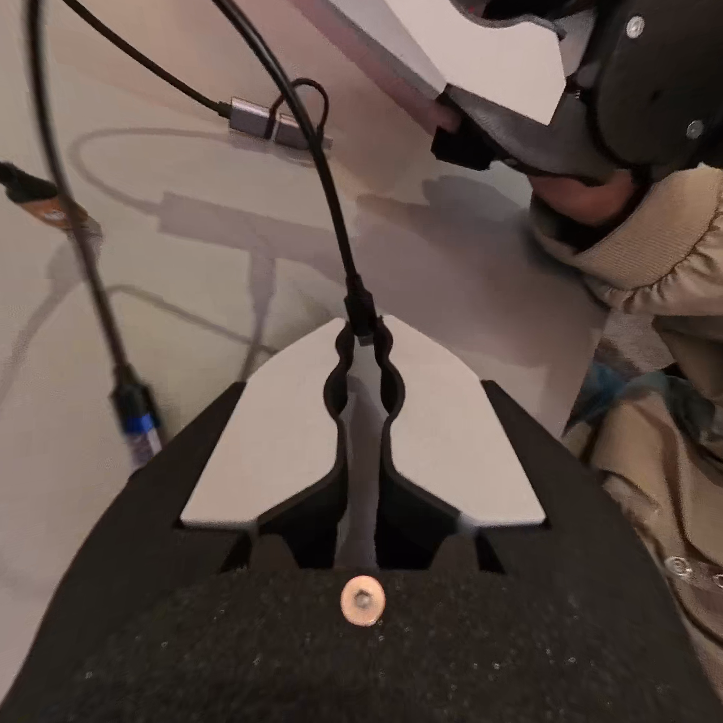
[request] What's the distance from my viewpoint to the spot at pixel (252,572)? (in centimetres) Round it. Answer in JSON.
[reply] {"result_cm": 5}
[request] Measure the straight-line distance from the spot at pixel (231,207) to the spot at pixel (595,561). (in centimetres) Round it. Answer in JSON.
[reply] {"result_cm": 20}
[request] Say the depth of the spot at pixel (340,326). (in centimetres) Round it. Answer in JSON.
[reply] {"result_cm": 12}
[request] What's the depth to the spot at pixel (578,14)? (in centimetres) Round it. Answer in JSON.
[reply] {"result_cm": 12}
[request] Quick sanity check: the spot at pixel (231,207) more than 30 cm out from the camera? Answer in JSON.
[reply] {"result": false}
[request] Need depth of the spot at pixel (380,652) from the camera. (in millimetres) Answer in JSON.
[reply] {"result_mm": 46}
